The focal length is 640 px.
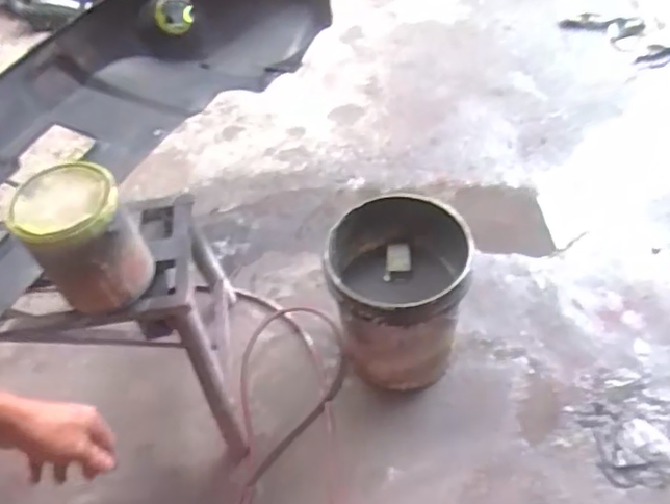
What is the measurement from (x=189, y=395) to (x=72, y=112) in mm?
661

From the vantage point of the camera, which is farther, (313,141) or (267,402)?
(313,141)

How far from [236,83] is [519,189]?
0.846 metres

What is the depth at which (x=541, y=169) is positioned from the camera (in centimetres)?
186.1

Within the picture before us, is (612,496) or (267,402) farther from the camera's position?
(267,402)

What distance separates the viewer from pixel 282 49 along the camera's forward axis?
1400 mm

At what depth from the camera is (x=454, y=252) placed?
1451 mm

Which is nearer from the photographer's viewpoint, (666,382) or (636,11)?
(666,382)

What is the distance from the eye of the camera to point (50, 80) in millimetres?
1386

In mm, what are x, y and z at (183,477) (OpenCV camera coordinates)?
(-324, 482, 1361)

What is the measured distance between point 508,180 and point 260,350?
0.827 metres

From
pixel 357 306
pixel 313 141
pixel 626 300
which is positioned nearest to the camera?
pixel 357 306

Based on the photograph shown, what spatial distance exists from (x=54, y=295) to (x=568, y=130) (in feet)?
5.097

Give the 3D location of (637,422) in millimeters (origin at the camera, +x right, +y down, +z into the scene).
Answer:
(643, 362, 1352)

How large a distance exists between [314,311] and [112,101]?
2.152 ft

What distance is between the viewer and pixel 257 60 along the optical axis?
1395 mm

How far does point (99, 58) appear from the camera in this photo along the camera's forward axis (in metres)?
1.462

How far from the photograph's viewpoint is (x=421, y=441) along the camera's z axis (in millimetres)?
1379

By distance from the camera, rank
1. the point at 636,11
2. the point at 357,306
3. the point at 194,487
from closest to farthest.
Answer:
the point at 357,306, the point at 194,487, the point at 636,11

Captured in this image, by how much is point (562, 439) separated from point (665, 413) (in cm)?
23.3

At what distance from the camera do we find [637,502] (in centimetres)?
124.7

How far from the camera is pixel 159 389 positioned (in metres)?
1.487

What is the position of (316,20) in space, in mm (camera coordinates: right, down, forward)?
(-40, -509, 1397)
